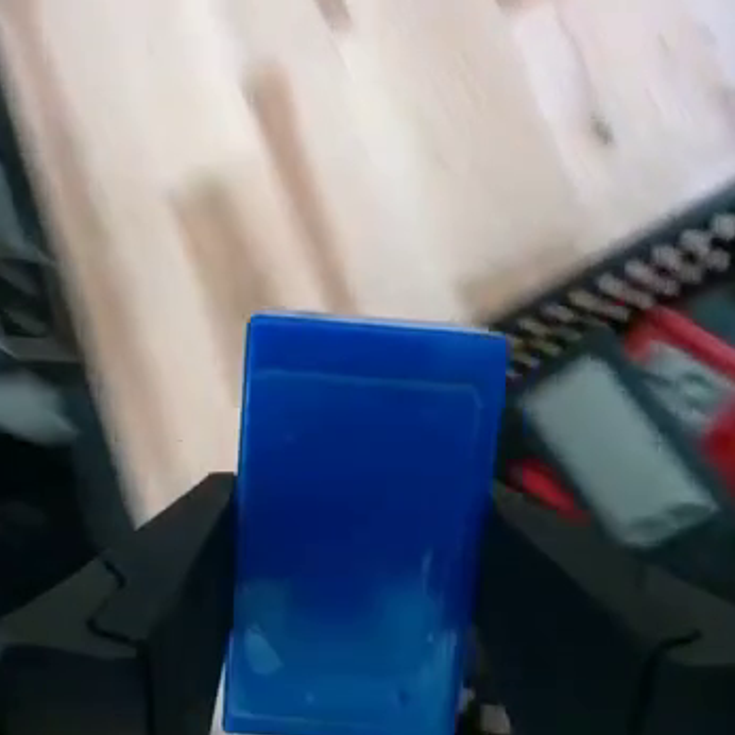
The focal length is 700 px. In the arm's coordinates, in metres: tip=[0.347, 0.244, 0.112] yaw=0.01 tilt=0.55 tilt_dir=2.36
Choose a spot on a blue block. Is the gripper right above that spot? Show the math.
Blue block: at (368, 521)
Where the gripper would land: (352, 503)
Offset right in the picture ~ 0.007 m
Offset up in the picture ~ 0.000 m
Picture right, in the arm's axes = (cos(yaw), sin(yaw)) = (cos(0.01), sin(0.01)) = (1.000, 0.010)
Picture up, in the arm's axes = (-sin(yaw), cos(yaw)) = (-0.010, 1.000)
Move = offset right * picture right + offset up * picture up = 0.007 * (1.000, 0.010) + 0.000 * (-0.010, 1.000) = (0.007, 0.000) m
Target = tip + move = (0.347, 0.244) + (0.007, 0.000) = (0.354, 0.244) m
Length of the move = sqrt(0.007**2 + 0.000**2) = 0.007 m
Lined up (within 0.02 m)? 0.007 < 0.02, so yes
